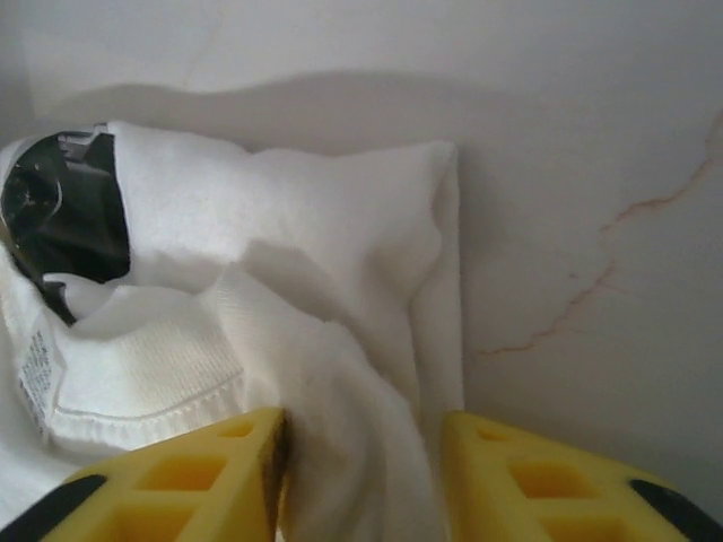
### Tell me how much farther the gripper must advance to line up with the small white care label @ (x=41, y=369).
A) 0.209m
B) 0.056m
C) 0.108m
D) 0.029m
D

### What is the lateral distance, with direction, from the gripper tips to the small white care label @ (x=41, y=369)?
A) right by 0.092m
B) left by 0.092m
B

